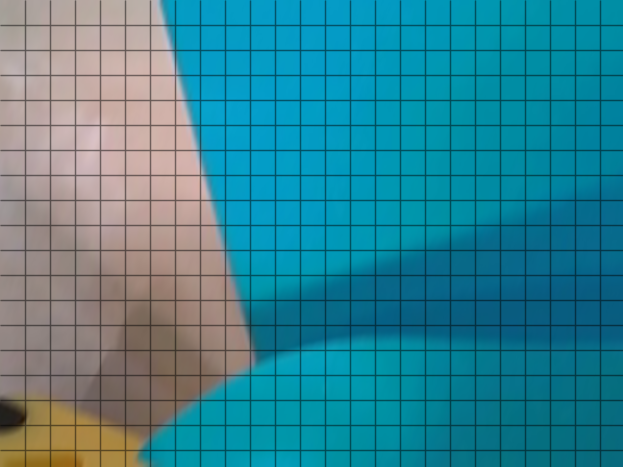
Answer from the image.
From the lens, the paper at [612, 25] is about 3.7 inches away.
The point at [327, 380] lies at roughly 4.2 inches from the camera.
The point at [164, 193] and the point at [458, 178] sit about 1.8 inches from each other.
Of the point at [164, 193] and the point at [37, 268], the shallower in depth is the point at [164, 193].
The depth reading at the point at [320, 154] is 4.7 inches.
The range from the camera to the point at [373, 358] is 4.1 inches.
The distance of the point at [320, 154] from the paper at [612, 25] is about 1.5 inches.
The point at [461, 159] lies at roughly 4.2 inches from the camera.
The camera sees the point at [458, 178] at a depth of 4.3 inches.
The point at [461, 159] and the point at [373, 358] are 1.0 inches apart.
